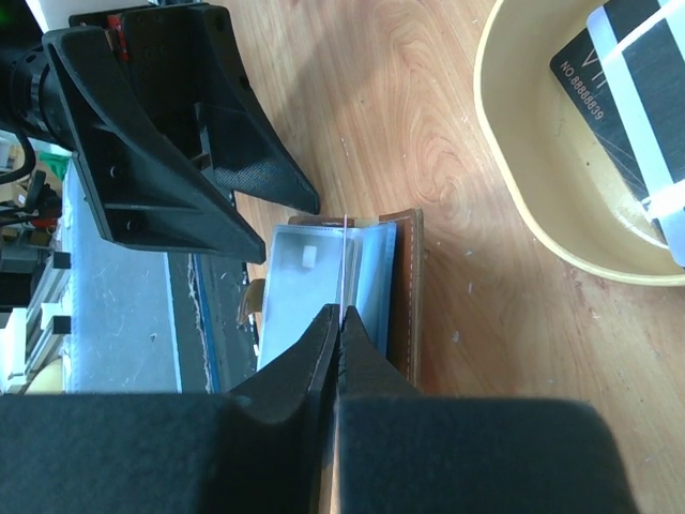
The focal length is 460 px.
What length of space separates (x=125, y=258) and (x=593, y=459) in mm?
565

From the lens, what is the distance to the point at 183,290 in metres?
0.393

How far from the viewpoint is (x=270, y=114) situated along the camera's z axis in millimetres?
317

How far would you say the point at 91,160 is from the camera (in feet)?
0.684

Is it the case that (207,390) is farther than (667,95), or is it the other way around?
(207,390)

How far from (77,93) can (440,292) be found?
174 millimetres

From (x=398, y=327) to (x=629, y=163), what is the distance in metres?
0.085

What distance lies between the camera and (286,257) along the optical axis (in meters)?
0.245

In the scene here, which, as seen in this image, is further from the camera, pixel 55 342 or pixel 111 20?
pixel 55 342

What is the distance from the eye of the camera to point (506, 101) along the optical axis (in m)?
0.144

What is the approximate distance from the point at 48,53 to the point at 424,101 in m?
0.156

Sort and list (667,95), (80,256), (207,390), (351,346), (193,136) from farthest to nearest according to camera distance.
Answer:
(80,256) > (207,390) > (193,136) > (667,95) > (351,346)

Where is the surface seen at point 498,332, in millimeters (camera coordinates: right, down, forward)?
(59, 29, 172)

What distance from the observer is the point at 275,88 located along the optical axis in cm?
31.5

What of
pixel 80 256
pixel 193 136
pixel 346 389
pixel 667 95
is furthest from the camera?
pixel 80 256

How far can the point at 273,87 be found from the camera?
1.041ft

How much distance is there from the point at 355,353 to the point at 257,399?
0.029 meters

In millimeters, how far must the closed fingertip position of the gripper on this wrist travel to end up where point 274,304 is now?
105

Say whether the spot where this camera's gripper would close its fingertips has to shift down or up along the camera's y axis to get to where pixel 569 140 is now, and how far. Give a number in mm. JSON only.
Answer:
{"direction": "up", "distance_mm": 58}

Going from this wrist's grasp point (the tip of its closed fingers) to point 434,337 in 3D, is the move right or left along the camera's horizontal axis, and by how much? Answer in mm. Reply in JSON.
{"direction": "right", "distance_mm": 40}

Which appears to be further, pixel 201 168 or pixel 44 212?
pixel 44 212

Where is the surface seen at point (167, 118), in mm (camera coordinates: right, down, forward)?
(-93, -73, 246)

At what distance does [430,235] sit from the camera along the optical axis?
20.1 centimetres

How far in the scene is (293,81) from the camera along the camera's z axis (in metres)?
0.298

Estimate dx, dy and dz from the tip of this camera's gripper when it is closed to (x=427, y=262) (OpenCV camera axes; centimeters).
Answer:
(3.8, -1.6, 5.2)

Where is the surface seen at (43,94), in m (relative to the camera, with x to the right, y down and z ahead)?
(-0.151, -0.082, 0.235)
